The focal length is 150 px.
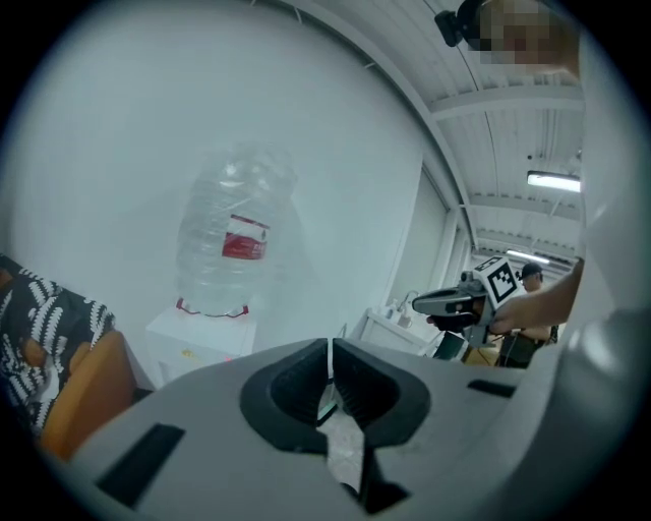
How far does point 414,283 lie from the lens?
73.94 inches

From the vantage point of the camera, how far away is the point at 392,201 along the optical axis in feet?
3.72

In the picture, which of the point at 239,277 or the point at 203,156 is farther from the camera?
the point at 203,156

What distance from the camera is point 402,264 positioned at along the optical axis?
5.104 feet

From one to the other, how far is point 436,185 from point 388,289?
177.7cm

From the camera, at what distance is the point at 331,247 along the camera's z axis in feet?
2.98

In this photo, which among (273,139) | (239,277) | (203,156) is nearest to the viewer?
(239,277)

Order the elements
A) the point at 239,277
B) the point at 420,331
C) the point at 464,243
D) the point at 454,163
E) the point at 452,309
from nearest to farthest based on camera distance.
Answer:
the point at 452,309 → the point at 239,277 → the point at 420,331 → the point at 454,163 → the point at 464,243

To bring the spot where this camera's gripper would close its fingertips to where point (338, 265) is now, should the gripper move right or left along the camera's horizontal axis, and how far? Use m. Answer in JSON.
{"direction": "right", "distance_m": 0.059}

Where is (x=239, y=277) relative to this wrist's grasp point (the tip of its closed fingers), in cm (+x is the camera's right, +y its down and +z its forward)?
(-24.4, -0.8, 26.7)

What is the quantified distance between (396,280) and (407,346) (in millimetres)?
728

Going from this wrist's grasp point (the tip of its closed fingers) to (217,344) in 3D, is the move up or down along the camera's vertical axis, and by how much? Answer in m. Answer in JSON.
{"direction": "down", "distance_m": 0.161}

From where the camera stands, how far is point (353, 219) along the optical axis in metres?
0.95

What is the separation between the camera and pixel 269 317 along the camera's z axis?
0.78 metres

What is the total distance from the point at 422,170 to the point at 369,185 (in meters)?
1.24

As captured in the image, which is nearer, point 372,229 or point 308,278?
point 308,278

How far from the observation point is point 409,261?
1651 millimetres

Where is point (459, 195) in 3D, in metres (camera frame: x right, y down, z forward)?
(2.256, -1.108, 2.043)

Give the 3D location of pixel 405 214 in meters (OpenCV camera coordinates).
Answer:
(0.702, -0.417, 1.272)

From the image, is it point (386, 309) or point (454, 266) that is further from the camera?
point (454, 266)

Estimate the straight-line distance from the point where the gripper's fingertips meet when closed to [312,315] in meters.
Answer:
0.89

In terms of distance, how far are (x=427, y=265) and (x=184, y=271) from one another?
2.58 m

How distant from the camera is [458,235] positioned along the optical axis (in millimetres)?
2935

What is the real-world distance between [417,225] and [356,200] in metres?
1.11

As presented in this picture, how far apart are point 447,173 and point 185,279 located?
2.78 metres

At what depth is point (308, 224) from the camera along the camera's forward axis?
31.41 inches

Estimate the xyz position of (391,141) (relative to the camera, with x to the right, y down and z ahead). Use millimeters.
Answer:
(510, -954, 1004)
